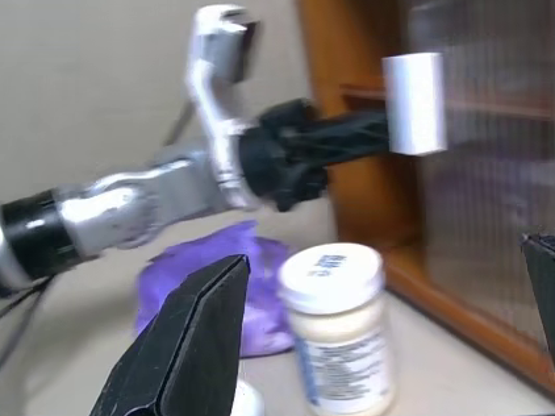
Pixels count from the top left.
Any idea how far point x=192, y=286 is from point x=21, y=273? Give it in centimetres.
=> 29.7 centimetres
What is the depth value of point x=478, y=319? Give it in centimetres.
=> 29.9 centimetres
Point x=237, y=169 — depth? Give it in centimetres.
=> 34.1 centimetres
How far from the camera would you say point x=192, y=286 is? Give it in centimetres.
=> 9.5 centimetres
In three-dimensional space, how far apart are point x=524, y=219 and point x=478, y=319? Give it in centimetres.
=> 8.2 centimetres
